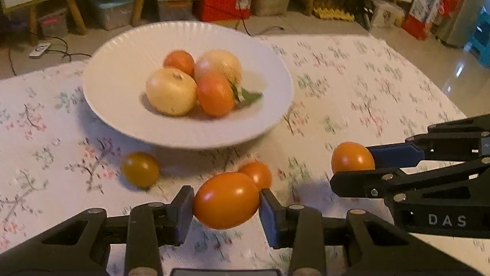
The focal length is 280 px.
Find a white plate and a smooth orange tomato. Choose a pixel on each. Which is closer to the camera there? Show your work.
White plate: at (117, 73), depth: about 27.4 cm
Smooth orange tomato: at (226, 200), depth: about 14.1 cm
Compare the depths: 14.1 < 27.4
Answer: smooth orange tomato
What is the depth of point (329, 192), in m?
0.23
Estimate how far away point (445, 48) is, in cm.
156.5
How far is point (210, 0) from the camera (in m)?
1.06
